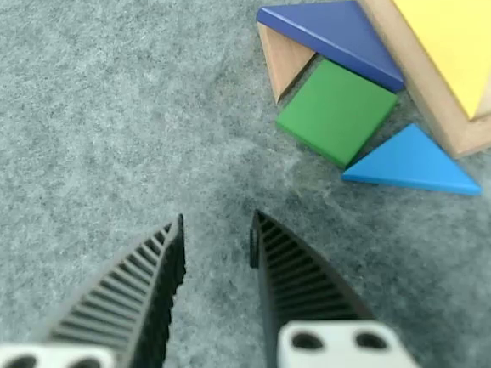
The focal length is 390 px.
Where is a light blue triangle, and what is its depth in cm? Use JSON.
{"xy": [414, 163], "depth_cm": 13.5}
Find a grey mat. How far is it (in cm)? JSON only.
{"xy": [79, 87], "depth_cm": 18.6}
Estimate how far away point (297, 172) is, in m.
0.153
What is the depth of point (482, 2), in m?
0.153
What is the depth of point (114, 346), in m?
0.075
